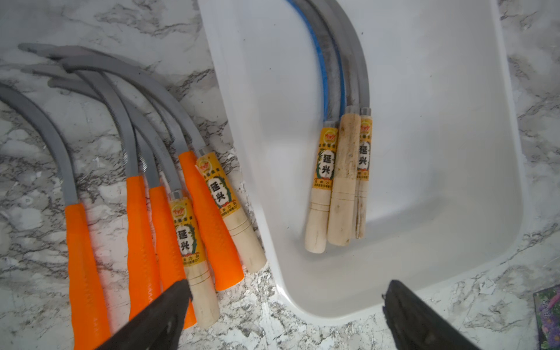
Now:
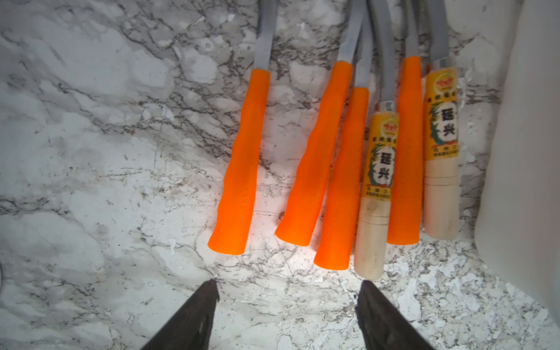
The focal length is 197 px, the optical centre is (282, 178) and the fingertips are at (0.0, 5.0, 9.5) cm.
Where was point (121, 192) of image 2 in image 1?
out of view
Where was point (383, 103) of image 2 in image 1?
[172, 193]
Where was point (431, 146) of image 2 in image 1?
[218, 210]
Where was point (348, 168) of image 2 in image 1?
[167, 248]
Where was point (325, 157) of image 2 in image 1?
[143, 249]
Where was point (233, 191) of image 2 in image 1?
[77, 304]
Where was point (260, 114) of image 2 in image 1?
[84, 236]
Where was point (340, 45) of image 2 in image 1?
[126, 166]
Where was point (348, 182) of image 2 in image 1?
[170, 258]
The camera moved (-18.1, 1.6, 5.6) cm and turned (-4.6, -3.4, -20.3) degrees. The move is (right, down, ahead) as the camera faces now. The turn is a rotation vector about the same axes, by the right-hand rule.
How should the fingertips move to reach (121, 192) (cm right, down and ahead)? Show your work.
In image 1: out of view, so can't triangulate
Depth ≈ 17.7 cm
Right of the camera = (x − centre x) × depth ÷ focal length = (121 − 282) × 17.7 ÷ 197 = -14.5 cm
Down from the camera = (y − centre y) × depth ÷ focal length = (192 − 178) × 17.7 ÷ 197 = 1.3 cm
From the fingertips = (right, down, depth) − fingertips = (-14.5, 1.3, 17.7) − (0.0, 5.0, 9.5) = (-14.5, -3.7, 8.2) cm
Between the fingers? no
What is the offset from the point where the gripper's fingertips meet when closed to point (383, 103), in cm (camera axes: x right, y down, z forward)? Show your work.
In image 1: (172, 193)
Lens distortion: small
With the camera's turn undone = (172, 193) rotated by (4.6, 3.4, 20.3) degrees = (190, 141)
Parallax in x = 190 − 383 = -193 px
Pixels from centre = 190 − 282 = -92 px
Depth = (focal length × move right − pixels from centre × move ahead) ÷ parallax = (197 × (-18.1) − (-92) × 5.6) ÷ (-193) = (-3565.7 − (-515.2)) ÷ (-193) = -3050.5 ÷ (-193) = 15.8 cm
Right of the camera ≈ 8.1 cm
Down from the camera ≈ -5.7 cm
From the fingertips = (right, down, depth) − fingertips = (8.1, -5.7, 15.8) − (0.0, 5.0, 9.5) = (8.1, -10.7, 6.3) cm
Between the fingers? no
